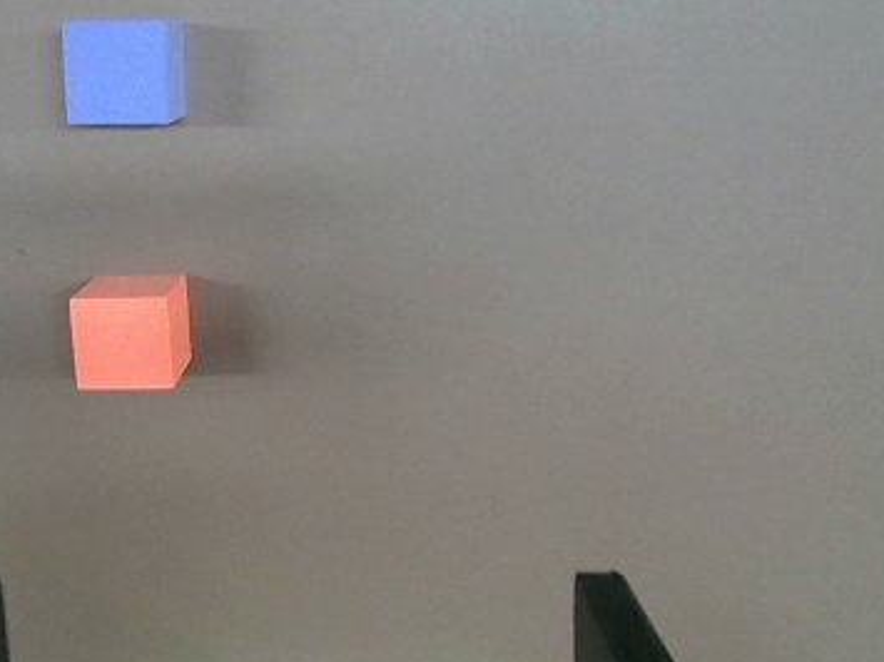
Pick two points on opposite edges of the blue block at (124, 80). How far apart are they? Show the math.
Actual span ≈ 5.9 cm
Endpoints: (124, 21), (124, 123)
Span in pixels = 123 − 21 = 102 px
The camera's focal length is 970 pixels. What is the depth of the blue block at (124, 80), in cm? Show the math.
Distance = focal length × actual span ÷ span in pixels = 970 × 5.9 ÷ 102 = 56.1 cm
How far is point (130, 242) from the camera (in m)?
0.645
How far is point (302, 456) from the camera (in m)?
0.675
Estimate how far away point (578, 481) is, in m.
0.672
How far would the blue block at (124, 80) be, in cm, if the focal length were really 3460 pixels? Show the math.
Distance = focal length × actual span ÷ span in pixels = 3460 × 5.9 ÷ 102 = 200.1 cm
